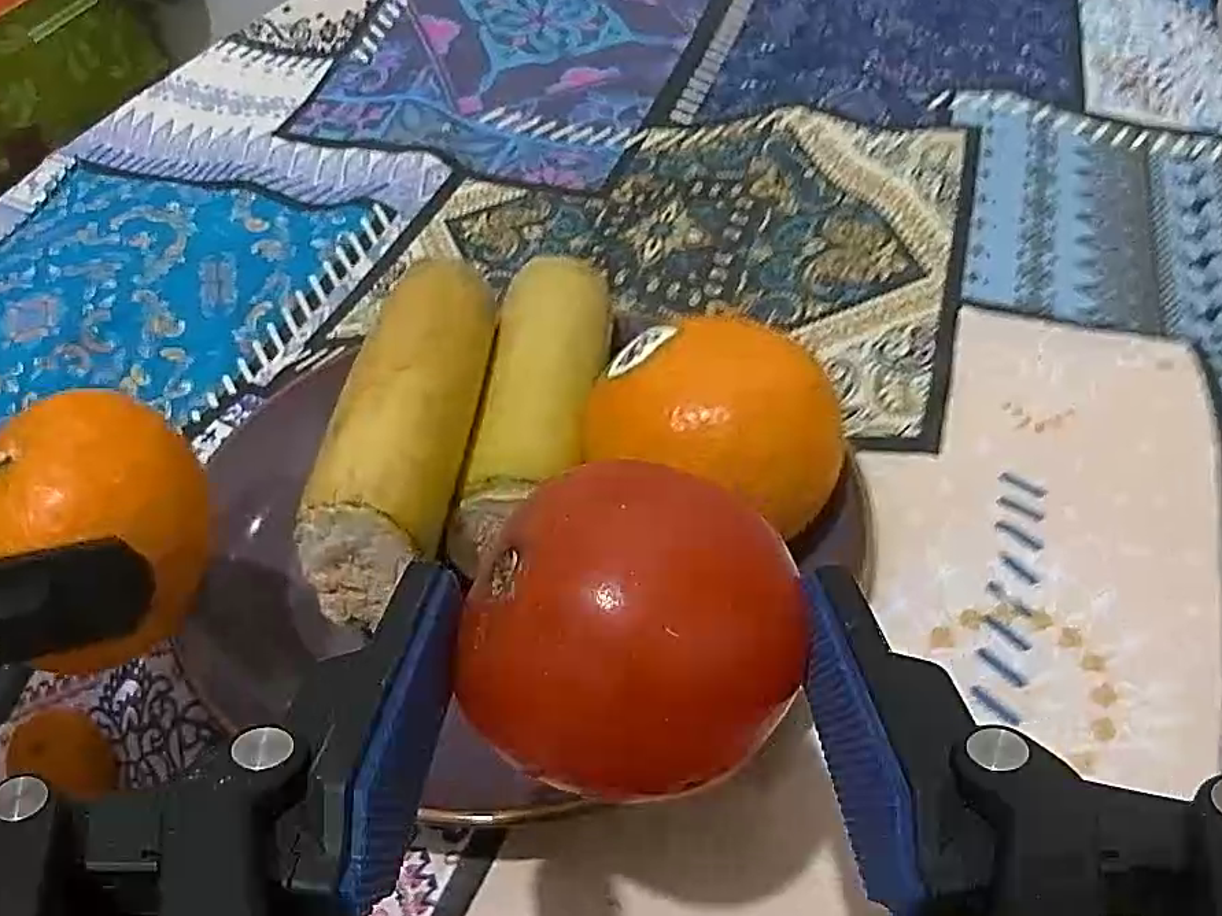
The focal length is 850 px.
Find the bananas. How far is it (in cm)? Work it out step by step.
Position in the image: (408, 418)
Edge pixels: (328, 422), (464, 464)
Size in pixels = sqrt((464 - 328)^2 + (464 - 422)^2) = 142 px
True size: about 3.5 cm
Distance = focal length * true size / size in pixels = 850 * 3.5 / 142 = 21.0 cm
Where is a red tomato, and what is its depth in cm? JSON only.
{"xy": [631, 625], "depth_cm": 9.9}
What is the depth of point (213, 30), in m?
1.397
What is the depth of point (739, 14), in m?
0.459
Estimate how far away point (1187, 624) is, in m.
0.178
